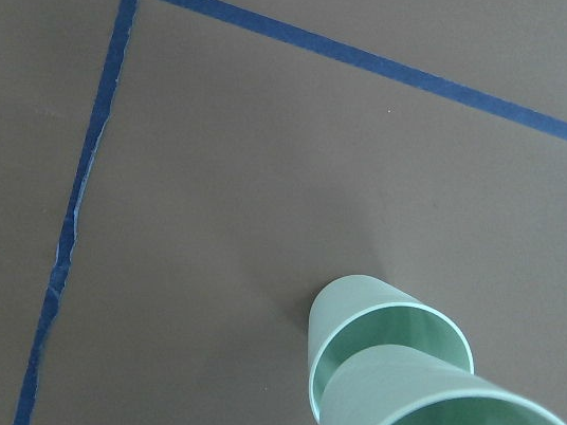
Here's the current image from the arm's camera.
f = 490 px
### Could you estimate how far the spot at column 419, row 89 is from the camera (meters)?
0.280 meters.

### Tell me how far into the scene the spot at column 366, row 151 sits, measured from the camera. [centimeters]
28.3 centimeters.

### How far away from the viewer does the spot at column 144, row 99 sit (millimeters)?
271 millimeters.

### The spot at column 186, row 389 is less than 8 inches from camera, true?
Nope.

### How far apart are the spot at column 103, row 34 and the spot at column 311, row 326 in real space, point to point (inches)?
7.6 inches.

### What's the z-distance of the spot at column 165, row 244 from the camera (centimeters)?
28.3 centimeters.

